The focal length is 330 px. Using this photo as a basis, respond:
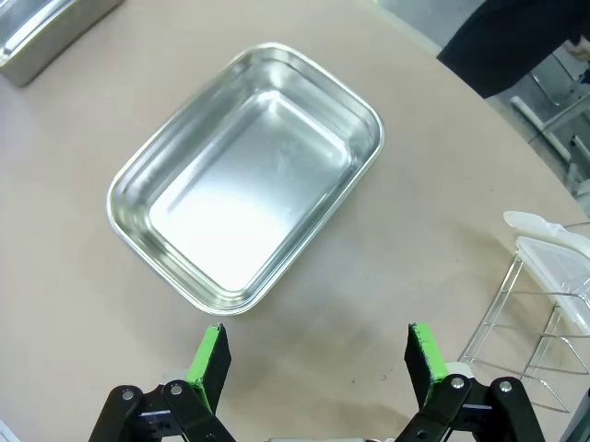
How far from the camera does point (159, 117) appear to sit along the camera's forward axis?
272 millimetres

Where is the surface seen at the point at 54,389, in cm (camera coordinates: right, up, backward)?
(-21.8, -14.6, -22.1)

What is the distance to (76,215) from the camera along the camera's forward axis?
250 mm

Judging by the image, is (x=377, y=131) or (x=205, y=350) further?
(x=377, y=131)

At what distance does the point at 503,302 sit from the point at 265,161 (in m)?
0.262

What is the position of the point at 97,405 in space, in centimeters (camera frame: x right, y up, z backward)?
(-17.1, -15.4, -22.5)

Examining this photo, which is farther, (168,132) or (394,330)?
(394,330)

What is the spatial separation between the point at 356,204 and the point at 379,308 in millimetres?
89

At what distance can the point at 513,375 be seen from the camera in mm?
265

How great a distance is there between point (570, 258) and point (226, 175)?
10.82 inches

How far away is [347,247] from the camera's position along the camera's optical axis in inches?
10.64

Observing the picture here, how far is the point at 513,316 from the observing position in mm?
276

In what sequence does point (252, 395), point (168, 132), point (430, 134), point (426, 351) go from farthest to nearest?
point (430, 134), point (252, 395), point (168, 132), point (426, 351)

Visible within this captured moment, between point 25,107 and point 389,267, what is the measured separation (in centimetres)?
40.6

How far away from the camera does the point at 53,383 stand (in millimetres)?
222

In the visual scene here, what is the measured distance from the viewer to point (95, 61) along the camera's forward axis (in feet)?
0.903

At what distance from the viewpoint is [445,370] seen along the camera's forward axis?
4.12 inches
